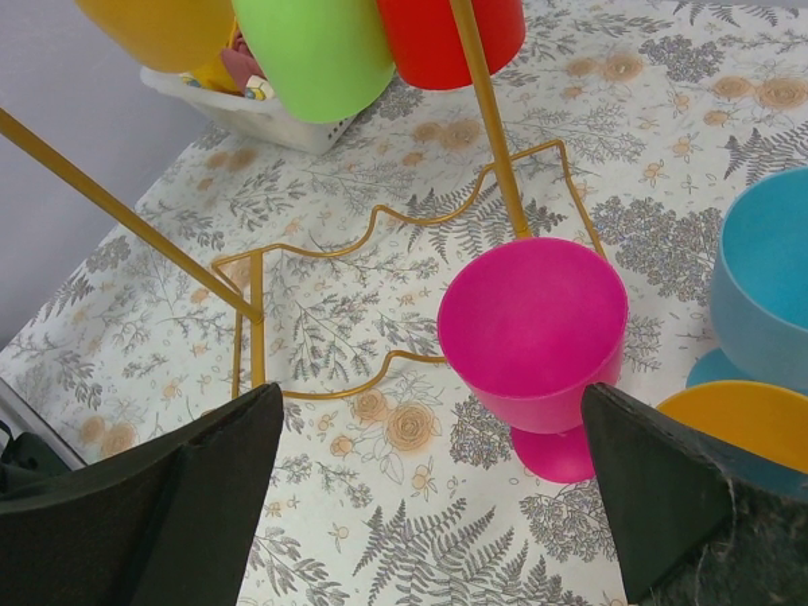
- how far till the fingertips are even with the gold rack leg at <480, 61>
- approx. 209 mm
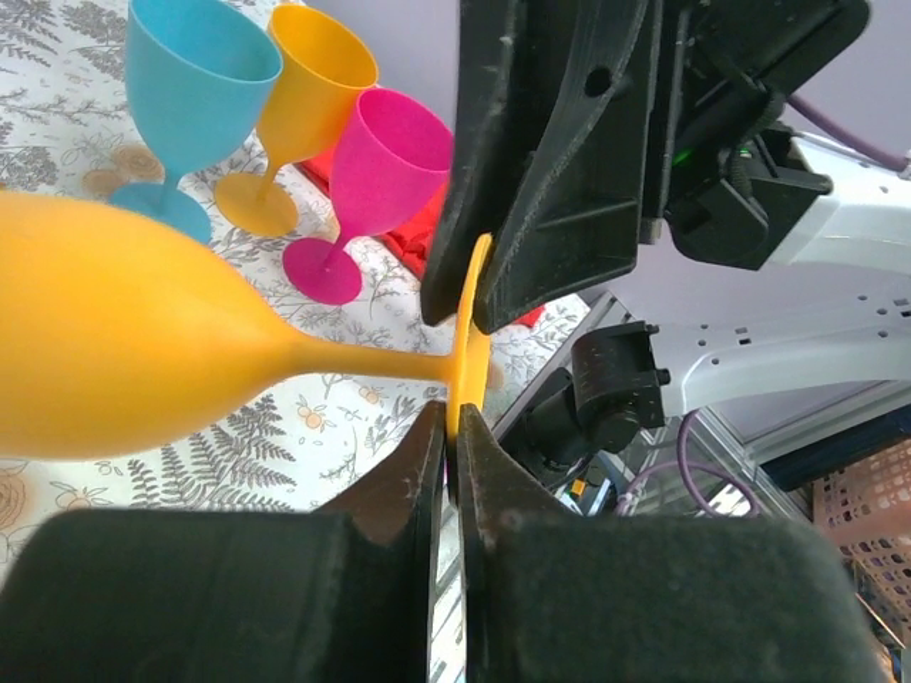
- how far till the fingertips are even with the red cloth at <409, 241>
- approx. 366 mm
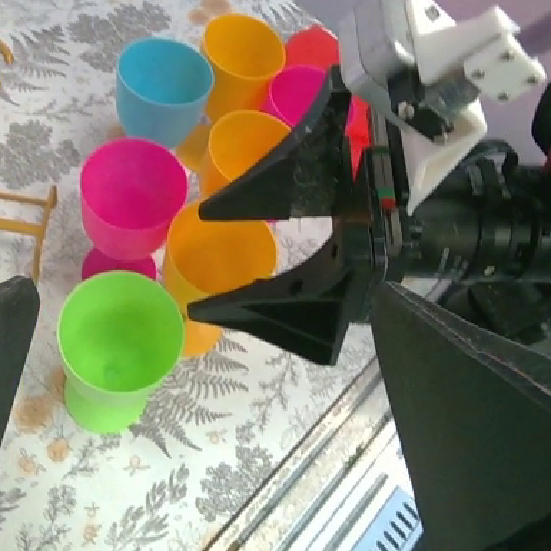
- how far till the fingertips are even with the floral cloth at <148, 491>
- approx. 44 mm
